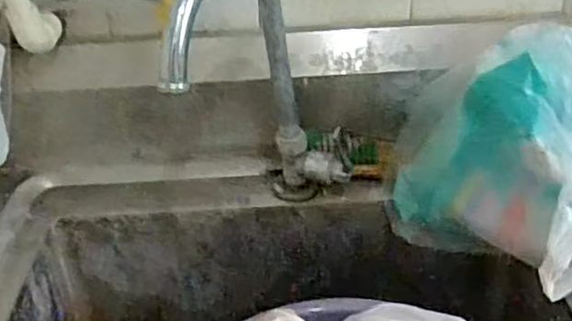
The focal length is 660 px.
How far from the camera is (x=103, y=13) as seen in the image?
0.65 meters

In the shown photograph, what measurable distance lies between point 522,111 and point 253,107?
0.30 m

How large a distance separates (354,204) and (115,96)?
0.26 metres

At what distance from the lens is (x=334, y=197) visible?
25.11 inches

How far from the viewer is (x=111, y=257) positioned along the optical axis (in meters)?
0.67

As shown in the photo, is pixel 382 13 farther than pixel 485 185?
Yes

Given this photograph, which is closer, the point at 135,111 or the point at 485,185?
the point at 485,185

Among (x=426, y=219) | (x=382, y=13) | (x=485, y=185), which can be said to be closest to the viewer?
(x=485, y=185)

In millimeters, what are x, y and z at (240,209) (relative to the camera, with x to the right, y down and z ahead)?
(-44, 48, 635)

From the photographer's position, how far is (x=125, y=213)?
646mm

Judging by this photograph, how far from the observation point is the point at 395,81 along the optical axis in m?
0.65

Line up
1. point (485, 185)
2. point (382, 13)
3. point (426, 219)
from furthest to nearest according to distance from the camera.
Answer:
point (382, 13)
point (426, 219)
point (485, 185)

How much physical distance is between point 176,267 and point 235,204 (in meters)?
0.10

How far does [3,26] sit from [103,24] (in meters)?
0.10

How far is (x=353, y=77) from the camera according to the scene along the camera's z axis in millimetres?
660

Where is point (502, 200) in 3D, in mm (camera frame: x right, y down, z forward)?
(175, 32, 540)

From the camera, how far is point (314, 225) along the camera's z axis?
25.69 inches

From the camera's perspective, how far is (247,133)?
683 mm

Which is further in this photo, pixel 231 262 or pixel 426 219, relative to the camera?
pixel 231 262

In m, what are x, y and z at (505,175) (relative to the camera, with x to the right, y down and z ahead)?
(0.171, 0.012, 0.518)

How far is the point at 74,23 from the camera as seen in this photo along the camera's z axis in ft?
2.11

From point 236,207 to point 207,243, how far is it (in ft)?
0.17

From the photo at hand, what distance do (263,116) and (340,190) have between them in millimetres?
114
